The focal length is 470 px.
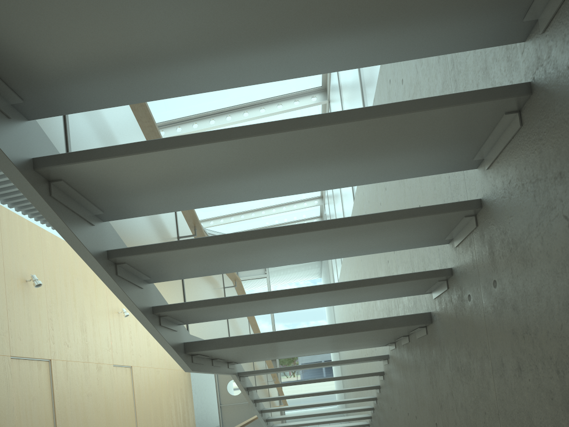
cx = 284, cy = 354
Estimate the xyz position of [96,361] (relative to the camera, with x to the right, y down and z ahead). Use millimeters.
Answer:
(-3438, 114, 8629)

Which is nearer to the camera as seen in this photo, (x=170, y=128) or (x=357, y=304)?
(x=357, y=304)

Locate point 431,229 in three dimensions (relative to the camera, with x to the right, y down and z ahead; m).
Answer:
(0.64, -0.54, 2.04)

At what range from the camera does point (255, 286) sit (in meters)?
14.9

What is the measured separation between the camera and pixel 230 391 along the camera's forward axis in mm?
14859

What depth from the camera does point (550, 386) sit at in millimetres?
1466

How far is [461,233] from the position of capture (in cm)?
210

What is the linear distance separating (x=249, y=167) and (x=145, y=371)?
9.95m

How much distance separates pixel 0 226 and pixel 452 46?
6.63 m

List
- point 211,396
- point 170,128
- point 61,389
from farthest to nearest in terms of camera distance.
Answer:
point 211,396 > point 170,128 > point 61,389

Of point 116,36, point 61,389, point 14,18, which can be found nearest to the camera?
point 14,18

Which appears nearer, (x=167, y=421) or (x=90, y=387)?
(x=90, y=387)

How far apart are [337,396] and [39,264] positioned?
31.2 ft

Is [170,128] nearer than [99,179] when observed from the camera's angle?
No

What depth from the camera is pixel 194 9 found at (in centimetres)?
112

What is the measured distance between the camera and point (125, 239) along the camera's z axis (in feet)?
7.28

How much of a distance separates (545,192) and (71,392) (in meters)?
7.63

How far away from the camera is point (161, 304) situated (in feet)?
8.47

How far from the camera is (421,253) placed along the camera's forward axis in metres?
2.88

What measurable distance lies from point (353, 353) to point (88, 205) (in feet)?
24.9

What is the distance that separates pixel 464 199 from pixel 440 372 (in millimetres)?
1067

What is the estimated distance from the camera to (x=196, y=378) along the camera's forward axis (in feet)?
48.9

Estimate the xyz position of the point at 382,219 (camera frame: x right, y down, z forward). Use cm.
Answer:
(39, -54, 187)
